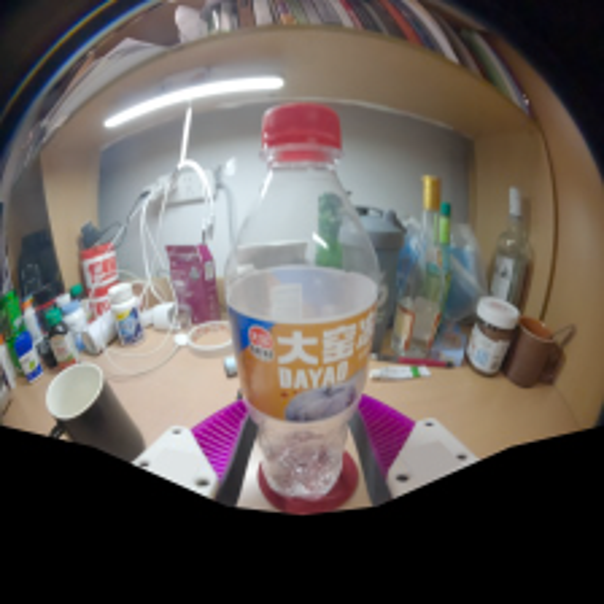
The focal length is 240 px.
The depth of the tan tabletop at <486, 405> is 228 millimetres.
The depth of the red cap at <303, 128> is 68 millimetres.
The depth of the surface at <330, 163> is 80 millimetres.
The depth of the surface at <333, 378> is 85 millimetres.
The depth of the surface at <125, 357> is 325 millimetres.
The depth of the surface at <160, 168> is 488 millimetres.
